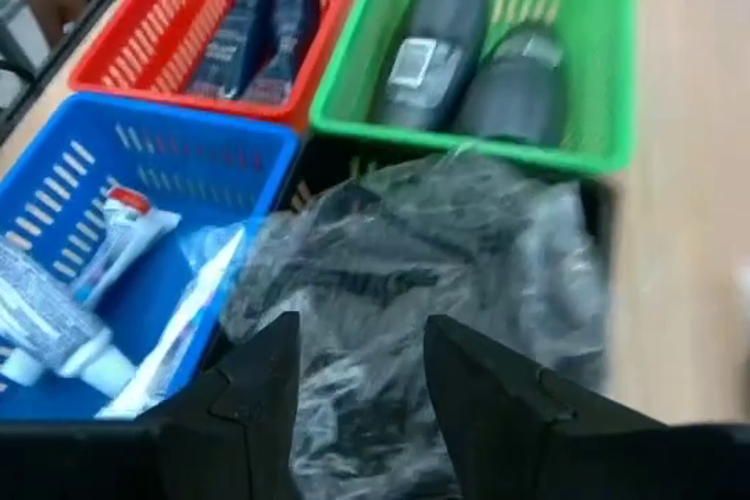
horizontal and vertical end effector correction for the green tray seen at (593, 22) (millimetres) = right by 116 and up by 82
forward gripper travel left to the green tray (millimetres) = 132
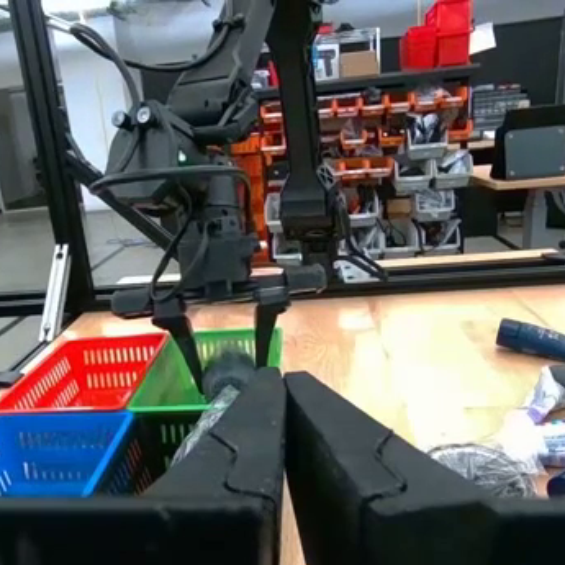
horizontal and vertical end effector correction for the green tray seen at (167, 392) (millimetres) = left by 64 and down by 186
forward gripper travel left to the green tray seen at (167, 392) (millimetres) = 308
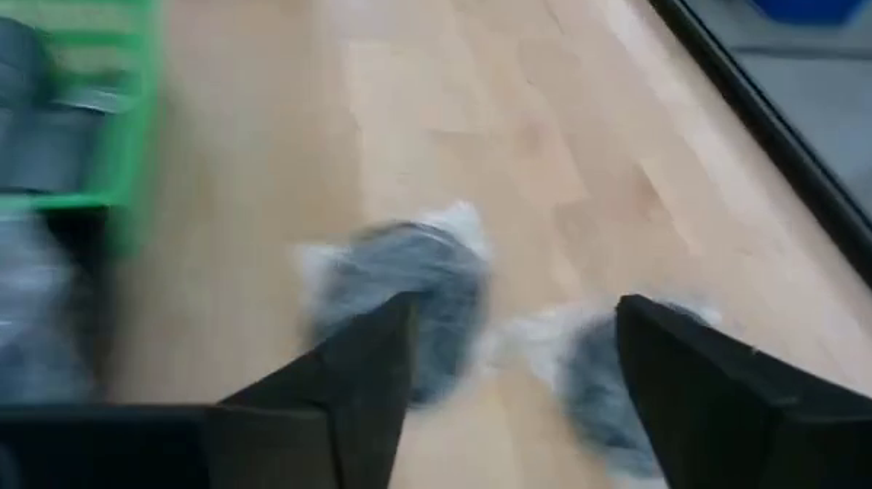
horizontal and vertical end effector correction for the green tray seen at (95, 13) (millimetres) = left by 213 and up by 76
forward gripper travel left to the green tray (millimetres) = 179
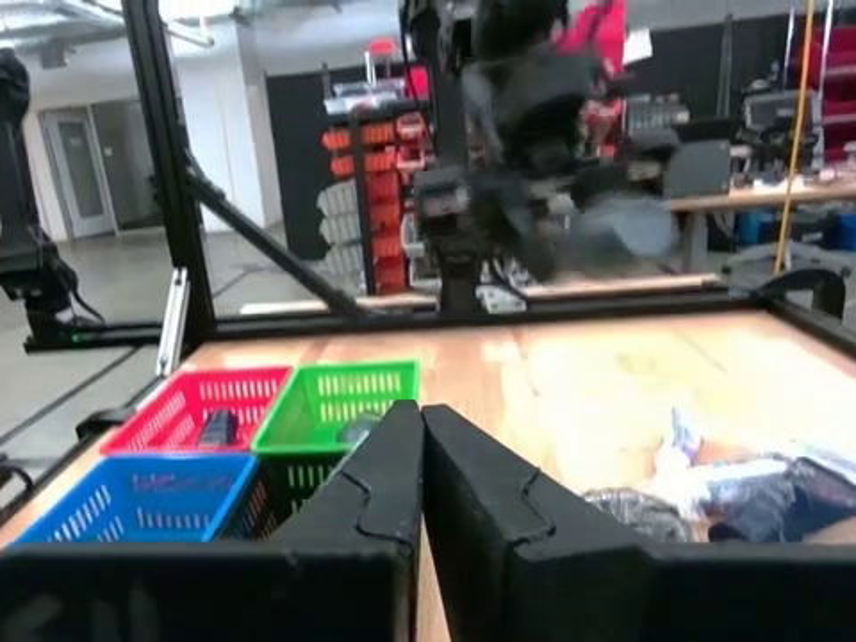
horizontal and vertical end effector correction for the blue tray seen at (148, 498) (millimetres) = left by 160 and down by 201
forward gripper travel left to the green tray seen at (330, 393) (millimetres) = 372
